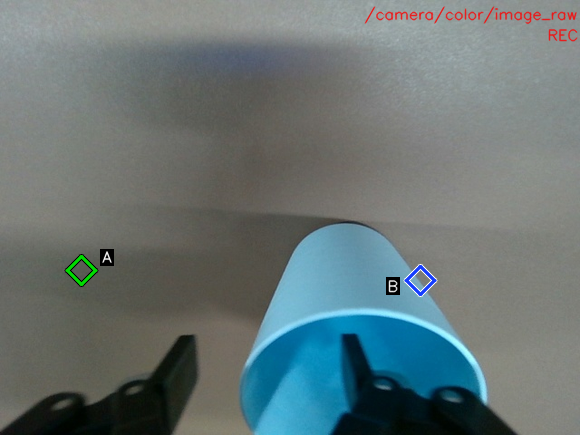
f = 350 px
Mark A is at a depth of 8 inches.
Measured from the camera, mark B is 7 inches away.
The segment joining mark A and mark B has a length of 7 inches.
